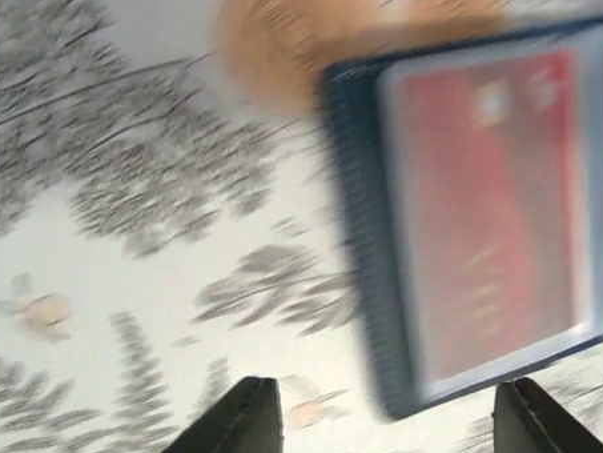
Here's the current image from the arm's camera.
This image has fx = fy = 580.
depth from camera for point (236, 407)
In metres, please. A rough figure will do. 0.08m.
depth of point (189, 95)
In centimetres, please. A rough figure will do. 14cm.
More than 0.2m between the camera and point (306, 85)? No.
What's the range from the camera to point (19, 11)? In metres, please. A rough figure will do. 0.13m.
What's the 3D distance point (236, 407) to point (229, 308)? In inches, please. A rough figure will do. 3in.
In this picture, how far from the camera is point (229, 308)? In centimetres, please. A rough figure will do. 16cm.
